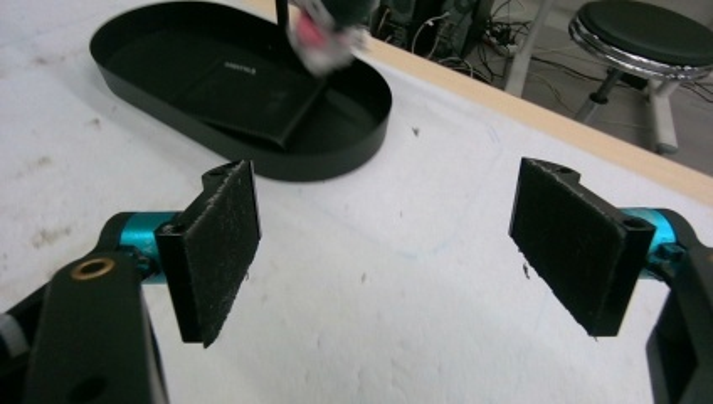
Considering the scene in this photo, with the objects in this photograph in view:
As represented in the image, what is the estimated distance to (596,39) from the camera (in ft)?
2.608

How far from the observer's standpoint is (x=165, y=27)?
397 millimetres

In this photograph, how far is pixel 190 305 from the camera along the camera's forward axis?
0.074 m

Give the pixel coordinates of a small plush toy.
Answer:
(325, 32)

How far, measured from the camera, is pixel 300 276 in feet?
0.759

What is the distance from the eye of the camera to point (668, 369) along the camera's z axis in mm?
65

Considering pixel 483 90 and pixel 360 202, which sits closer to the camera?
pixel 360 202

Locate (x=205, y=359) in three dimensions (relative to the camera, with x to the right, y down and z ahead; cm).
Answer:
(-8.1, 8.5, 19.6)

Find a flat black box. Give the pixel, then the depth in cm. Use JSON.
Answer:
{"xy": [253, 93], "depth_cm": 32.2}

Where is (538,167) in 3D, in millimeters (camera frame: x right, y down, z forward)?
(50, -9, 99)

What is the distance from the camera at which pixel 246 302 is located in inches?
8.56

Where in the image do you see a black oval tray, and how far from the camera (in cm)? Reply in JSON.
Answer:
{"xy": [345, 152], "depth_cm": 26.8}

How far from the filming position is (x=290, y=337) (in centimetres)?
20.7

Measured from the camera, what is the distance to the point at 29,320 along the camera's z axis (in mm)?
63

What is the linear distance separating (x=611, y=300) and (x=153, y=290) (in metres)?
0.226

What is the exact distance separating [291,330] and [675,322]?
179mm

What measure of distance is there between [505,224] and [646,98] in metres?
1.848

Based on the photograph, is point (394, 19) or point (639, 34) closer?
point (639, 34)

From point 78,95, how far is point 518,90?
152.4cm

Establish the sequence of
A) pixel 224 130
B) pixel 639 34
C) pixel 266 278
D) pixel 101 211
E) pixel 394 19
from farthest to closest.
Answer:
pixel 394 19 → pixel 639 34 → pixel 224 130 → pixel 101 211 → pixel 266 278
